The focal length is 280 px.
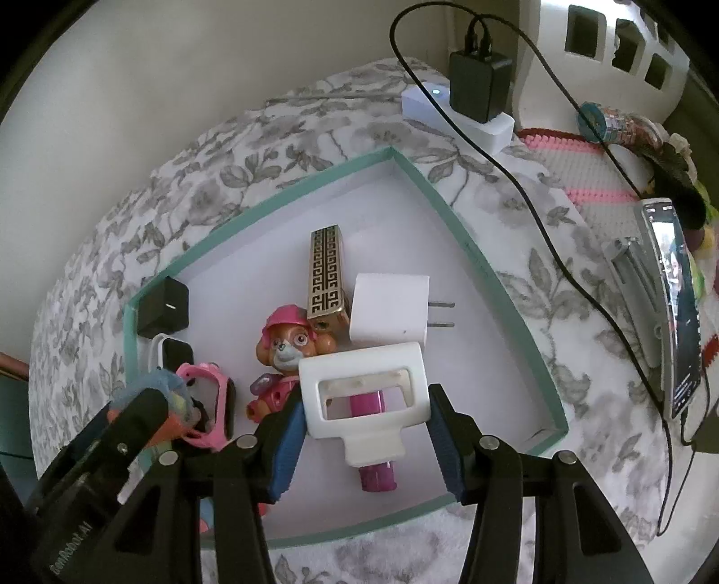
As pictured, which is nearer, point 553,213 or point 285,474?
point 285,474

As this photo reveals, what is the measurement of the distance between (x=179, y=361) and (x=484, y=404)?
215 mm

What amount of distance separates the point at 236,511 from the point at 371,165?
22.6cm

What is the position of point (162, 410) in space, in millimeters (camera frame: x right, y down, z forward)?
(-98, 46, 102)

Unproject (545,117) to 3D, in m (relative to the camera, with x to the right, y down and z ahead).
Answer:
(0.207, -0.228, 0.203)

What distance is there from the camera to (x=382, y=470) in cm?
13.7

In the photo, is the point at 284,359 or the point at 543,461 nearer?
the point at 543,461

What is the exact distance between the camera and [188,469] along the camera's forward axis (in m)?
0.06

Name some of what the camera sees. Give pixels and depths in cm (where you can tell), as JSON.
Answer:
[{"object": "phone", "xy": [674, 306]}, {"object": "black adapter", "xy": [479, 86]}, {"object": "magenta tube", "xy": [378, 476], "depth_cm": 13.6}, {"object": "white plastic holder", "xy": [364, 391], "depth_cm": 11.3}, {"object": "gold patterned bar", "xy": [326, 274], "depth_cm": 15.8}, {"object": "white charger", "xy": [389, 310], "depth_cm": 14.7}]

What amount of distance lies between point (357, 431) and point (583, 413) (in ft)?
0.50

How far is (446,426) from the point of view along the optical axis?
8.7 cm

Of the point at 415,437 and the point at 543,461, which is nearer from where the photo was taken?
the point at 543,461

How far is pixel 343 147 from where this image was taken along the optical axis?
23.8cm

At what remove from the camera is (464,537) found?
0.12 meters

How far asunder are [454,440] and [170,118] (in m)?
0.58

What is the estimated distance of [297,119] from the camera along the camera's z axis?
274 millimetres

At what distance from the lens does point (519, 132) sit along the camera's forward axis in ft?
0.70

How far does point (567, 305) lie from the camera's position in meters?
0.15
